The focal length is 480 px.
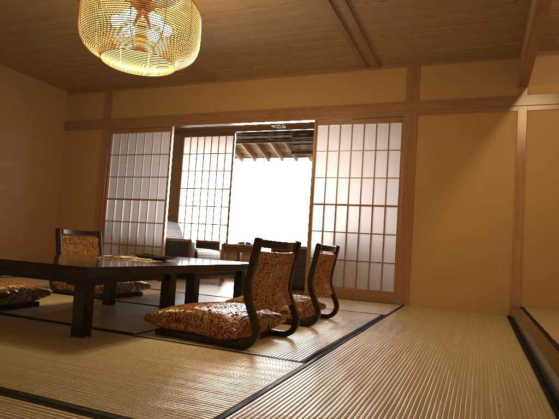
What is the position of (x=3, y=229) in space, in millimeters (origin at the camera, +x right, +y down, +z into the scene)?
(-3418, 127, 5995)

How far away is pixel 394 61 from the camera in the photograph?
16.5ft

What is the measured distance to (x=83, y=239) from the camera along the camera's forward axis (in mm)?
4402

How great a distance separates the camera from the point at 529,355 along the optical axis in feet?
8.65

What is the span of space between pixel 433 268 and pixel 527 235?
35.3 inches

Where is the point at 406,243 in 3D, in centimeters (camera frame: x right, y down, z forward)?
(129, 24, 490)

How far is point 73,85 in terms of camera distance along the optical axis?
656 centimetres

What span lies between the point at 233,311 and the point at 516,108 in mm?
3597

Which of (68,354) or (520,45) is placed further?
(520,45)

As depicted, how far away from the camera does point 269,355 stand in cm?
224

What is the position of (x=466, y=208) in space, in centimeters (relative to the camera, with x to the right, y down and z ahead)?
(182, -10, 472)

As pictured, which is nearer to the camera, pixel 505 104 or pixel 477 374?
pixel 477 374

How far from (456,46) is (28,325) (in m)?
4.23

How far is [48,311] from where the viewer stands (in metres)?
3.10

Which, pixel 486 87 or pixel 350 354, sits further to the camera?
pixel 486 87

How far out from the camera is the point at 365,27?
4.31 metres

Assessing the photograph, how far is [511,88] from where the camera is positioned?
465 centimetres

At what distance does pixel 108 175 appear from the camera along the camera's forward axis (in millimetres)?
6479

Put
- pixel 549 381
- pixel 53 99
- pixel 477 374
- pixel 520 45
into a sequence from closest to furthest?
pixel 549 381 → pixel 477 374 → pixel 520 45 → pixel 53 99

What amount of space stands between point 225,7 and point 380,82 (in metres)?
1.88

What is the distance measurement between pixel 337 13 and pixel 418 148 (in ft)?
5.33

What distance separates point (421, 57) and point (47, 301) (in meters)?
4.06

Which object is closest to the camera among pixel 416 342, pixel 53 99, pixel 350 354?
pixel 350 354
